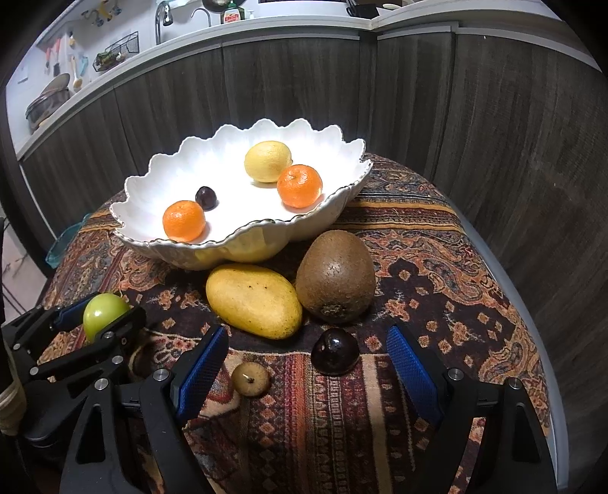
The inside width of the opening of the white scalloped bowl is 27.7 cm.
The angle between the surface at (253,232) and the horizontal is 78 deg.
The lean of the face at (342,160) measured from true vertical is 38 deg.
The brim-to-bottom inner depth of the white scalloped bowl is 6.3 cm.
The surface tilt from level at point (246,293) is 12 deg.
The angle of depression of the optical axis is 43 deg.
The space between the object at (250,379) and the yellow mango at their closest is 1.8 cm.
